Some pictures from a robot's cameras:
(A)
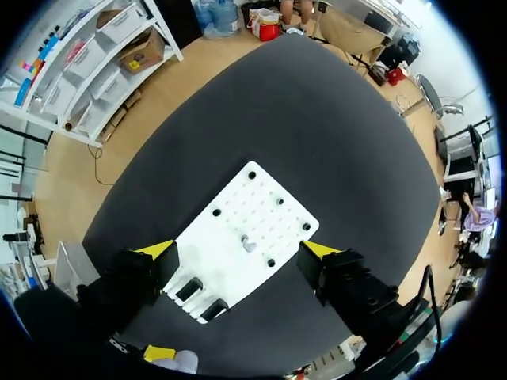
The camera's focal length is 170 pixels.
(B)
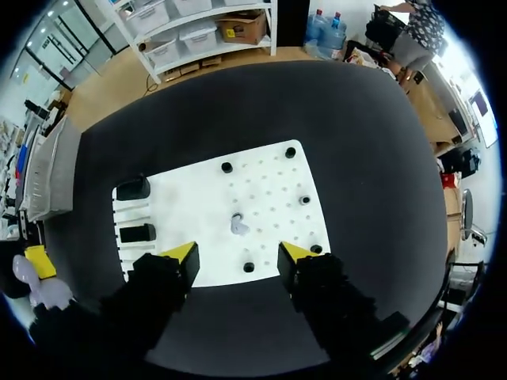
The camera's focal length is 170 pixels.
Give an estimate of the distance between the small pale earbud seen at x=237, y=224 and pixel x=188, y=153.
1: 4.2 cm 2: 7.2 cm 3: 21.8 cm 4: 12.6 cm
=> 4
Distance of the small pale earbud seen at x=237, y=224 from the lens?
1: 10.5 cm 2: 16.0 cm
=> 2
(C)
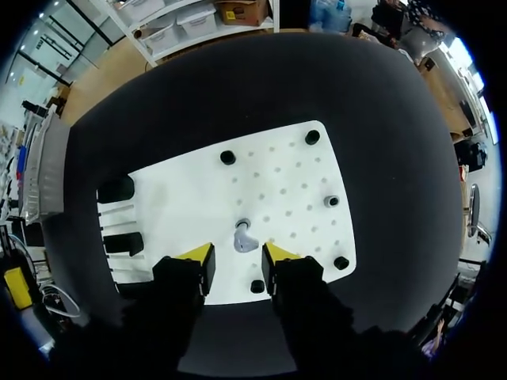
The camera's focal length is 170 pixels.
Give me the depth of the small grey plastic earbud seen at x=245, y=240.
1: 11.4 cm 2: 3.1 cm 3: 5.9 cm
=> 1
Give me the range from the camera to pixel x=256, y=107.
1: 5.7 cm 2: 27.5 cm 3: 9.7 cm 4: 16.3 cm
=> 4
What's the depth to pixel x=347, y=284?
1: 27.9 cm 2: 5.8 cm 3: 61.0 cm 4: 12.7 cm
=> 4
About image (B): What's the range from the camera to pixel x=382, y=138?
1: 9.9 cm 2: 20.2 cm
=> 2
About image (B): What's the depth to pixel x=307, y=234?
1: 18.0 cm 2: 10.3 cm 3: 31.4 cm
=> 1
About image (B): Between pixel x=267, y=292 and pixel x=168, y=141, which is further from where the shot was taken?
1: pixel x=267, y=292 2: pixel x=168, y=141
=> 2
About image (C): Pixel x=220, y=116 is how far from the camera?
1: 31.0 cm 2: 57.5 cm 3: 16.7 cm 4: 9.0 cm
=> 3
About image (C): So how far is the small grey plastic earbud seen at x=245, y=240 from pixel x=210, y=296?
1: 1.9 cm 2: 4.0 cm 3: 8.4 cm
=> 3
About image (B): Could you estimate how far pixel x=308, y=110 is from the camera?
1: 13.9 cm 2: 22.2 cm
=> 2
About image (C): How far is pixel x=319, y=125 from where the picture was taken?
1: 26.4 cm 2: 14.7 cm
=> 2
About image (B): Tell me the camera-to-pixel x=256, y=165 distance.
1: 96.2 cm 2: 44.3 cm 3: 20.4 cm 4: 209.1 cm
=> 3
